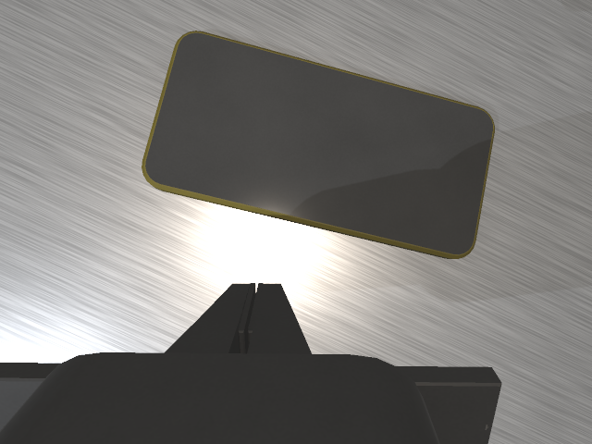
the phone horizontal side vs hand:
right
jaw alignment to pixel (591, 21) (cm; count right and up as positive):
(17, 10)
the phone ahead of fingertips along the gripper's pointing direction (cm):
5
hand lateral shift for pixel (45, 277) (cm; positive means right):
-9
axial distance tip to pixel (471, 253) (cm):
5
left/right shift for pixel (471, 253) (cm; count right as positive):
10
